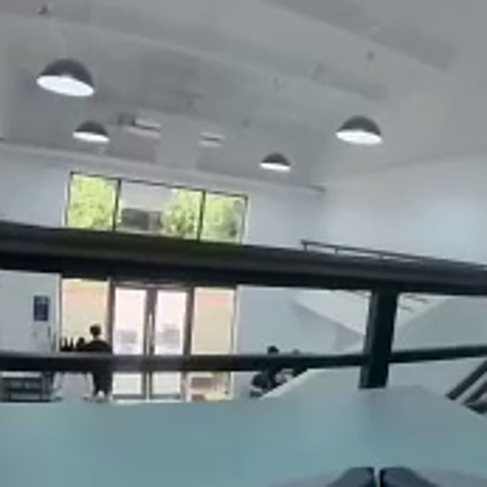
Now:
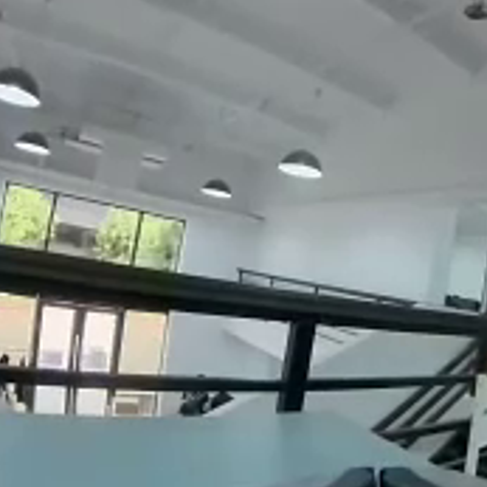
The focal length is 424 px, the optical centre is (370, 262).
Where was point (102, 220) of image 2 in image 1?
[166, 202]
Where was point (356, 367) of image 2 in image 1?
[425, 336]
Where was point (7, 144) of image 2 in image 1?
[66, 136]
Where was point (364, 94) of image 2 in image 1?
[419, 54]
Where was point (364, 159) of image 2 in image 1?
[423, 121]
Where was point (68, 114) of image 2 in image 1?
[124, 100]
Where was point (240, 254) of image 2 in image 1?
[304, 226]
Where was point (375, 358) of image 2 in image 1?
[446, 326]
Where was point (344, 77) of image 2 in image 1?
[397, 38]
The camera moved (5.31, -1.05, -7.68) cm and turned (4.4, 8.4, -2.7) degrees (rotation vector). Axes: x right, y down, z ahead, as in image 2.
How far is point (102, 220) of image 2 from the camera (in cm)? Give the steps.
Match in image 1: (166, 202)
Lens distortion: too large to triangulate
Depth by eye ≈ 616.0 cm
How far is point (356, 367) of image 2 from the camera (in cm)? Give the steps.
Match in image 1: (425, 336)
Lens distortion: small
With the camera's turn undone = (425, 336) rotated by (-4.4, -8.4, 2.7) degrees = (359, 370)
Shift in x = 359 - 356 = 3 px, too small to triangulate
Depth by eye ≈ 301.6 cm
